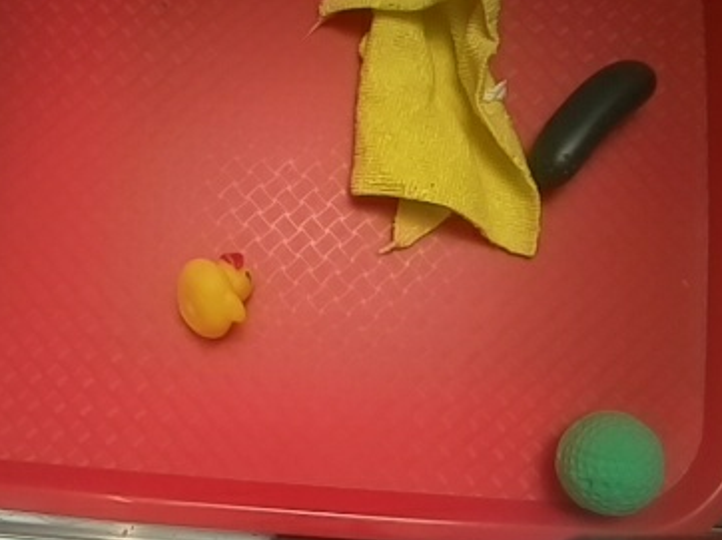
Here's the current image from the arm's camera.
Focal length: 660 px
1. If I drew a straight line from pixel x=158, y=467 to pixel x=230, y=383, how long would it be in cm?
Straight line: 4.7cm.
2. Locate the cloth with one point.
x=437, y=72
